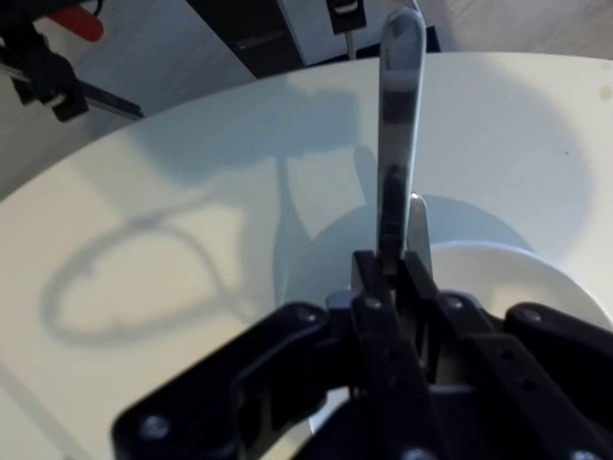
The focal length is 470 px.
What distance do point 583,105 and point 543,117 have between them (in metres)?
0.025

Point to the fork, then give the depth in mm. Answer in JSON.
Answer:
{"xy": [399, 134], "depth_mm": 155}

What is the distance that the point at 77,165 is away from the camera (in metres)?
0.330

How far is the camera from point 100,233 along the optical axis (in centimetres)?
33.2

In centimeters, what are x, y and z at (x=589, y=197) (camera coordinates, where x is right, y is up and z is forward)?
(18.2, 2.1, 30.4)

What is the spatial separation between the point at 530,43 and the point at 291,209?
3.301 feet

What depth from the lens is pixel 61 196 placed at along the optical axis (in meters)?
0.332

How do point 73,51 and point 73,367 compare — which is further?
point 73,51

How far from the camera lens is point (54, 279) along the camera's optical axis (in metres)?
0.338

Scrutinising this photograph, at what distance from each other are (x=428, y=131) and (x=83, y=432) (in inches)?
12.97

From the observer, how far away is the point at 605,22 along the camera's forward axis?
41.83 inches

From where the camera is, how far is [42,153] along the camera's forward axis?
1148 millimetres

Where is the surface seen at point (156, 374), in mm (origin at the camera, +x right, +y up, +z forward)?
(-109, -105, 337)

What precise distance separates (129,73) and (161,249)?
92.8cm

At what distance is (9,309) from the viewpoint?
34.3 cm

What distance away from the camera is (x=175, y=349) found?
0.334 m

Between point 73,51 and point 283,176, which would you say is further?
point 73,51

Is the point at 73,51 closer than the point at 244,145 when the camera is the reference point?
No
